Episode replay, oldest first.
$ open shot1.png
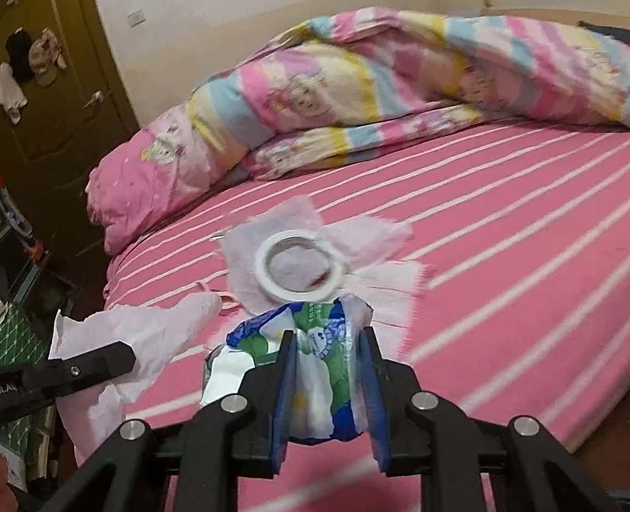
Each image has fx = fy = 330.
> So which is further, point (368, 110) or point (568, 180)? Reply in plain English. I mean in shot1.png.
The more distant is point (368, 110).
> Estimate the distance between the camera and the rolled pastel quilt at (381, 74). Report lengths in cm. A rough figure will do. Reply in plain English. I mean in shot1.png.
That's 66 cm.
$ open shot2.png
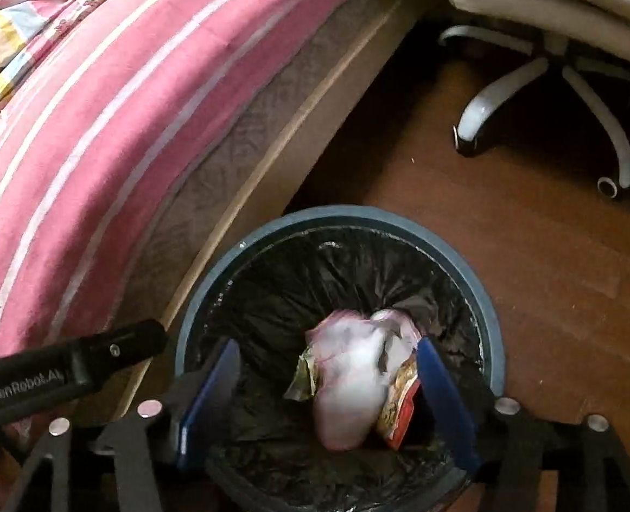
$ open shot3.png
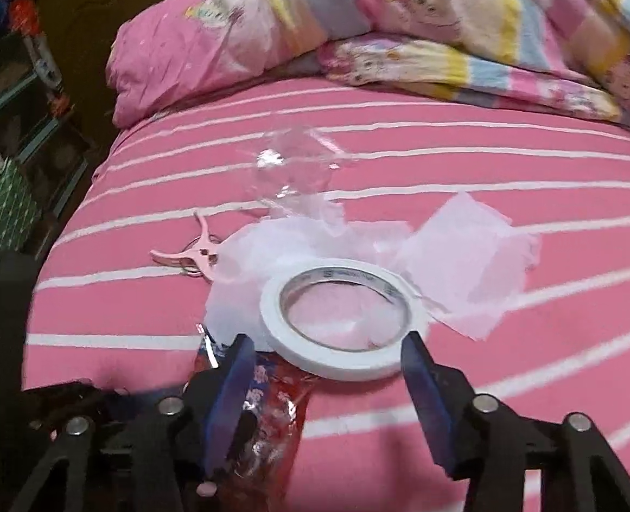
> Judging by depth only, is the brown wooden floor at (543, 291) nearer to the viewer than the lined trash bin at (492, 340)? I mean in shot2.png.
no
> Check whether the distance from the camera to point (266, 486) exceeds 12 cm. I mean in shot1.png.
yes
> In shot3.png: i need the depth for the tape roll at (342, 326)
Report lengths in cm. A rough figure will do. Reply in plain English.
About 22 cm.
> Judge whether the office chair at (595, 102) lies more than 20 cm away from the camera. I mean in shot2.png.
yes
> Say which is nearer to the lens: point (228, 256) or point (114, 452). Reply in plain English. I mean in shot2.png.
Point (114, 452) is closest.
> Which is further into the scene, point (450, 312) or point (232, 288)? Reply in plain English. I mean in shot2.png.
Looks like point (232, 288).
